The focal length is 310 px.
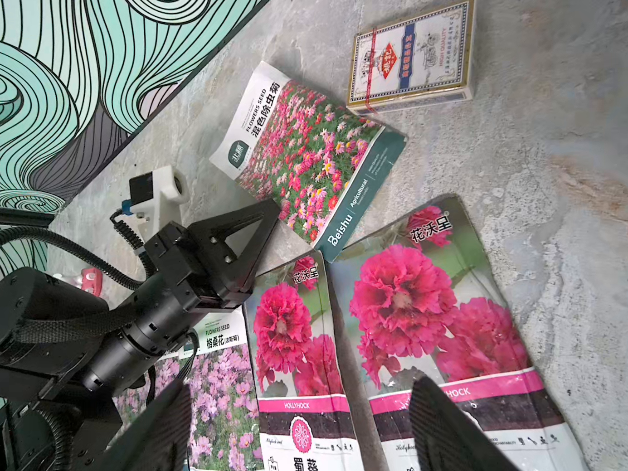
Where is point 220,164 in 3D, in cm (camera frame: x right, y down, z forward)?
(-11.2, -7.9, 35.3)

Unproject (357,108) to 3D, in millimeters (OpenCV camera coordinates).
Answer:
(34, -96, 245)

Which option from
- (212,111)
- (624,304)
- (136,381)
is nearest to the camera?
(624,304)

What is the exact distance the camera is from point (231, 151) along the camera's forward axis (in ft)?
1.11

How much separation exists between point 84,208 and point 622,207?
2.495 ft

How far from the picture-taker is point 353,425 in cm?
23.9

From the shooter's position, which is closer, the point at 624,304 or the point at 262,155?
the point at 624,304

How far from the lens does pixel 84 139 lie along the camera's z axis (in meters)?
0.53

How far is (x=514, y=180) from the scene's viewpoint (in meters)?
0.20

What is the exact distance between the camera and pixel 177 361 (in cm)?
36.4

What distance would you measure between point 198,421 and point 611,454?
1.071ft

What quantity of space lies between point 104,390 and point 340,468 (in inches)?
7.77

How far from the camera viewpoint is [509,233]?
0.650ft

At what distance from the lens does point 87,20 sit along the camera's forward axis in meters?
0.35

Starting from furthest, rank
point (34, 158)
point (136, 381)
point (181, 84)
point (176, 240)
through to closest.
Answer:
1. point (34, 158)
2. point (181, 84)
3. point (136, 381)
4. point (176, 240)

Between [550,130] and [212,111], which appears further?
[212,111]

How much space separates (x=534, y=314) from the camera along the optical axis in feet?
0.62

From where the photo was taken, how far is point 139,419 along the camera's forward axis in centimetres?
7.5

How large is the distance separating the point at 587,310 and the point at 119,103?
1.980 feet

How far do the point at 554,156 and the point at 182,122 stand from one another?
414 millimetres

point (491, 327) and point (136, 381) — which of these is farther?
point (136, 381)

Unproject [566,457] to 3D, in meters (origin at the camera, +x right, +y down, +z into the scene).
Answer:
(0.131, 0.109, 0.176)

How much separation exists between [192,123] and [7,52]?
0.25m
